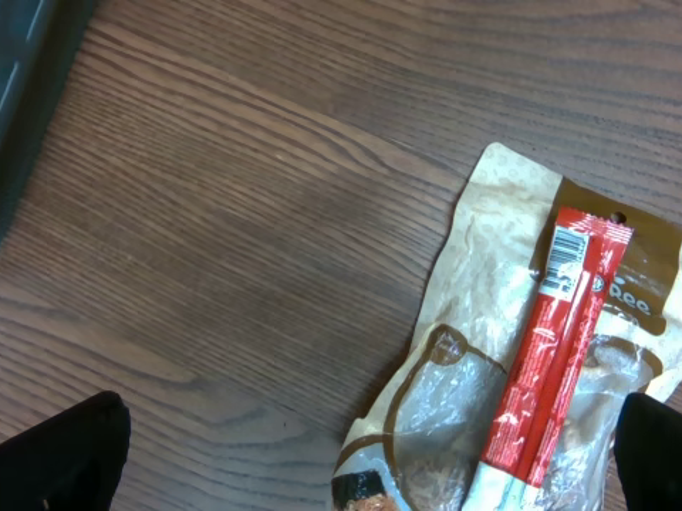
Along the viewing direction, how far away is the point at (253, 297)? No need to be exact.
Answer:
Looks like 10 inches.
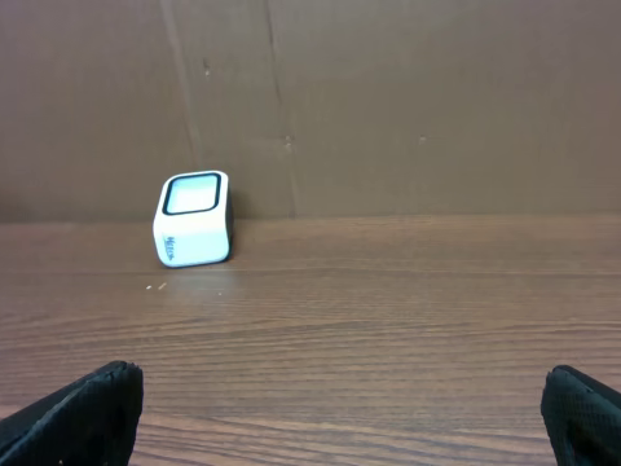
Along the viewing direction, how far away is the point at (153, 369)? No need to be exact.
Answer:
Looks like 15 inches.
